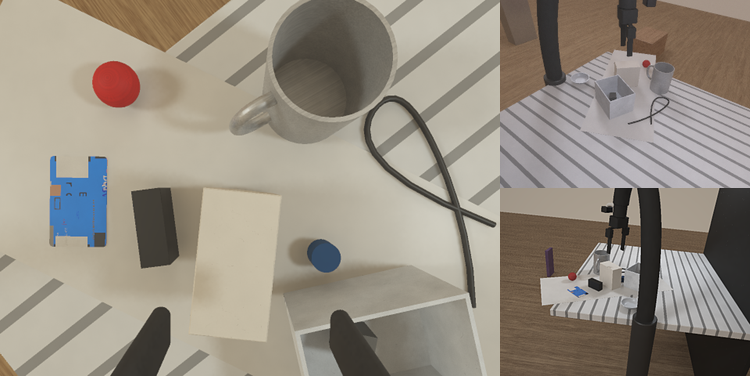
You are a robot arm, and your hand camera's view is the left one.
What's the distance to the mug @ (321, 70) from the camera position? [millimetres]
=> 314
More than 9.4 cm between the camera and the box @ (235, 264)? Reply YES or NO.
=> YES
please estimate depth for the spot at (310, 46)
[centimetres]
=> 28.5
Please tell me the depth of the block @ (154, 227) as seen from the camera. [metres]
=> 0.282
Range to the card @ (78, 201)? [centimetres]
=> 31.8
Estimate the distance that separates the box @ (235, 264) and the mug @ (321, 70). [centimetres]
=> 20.1
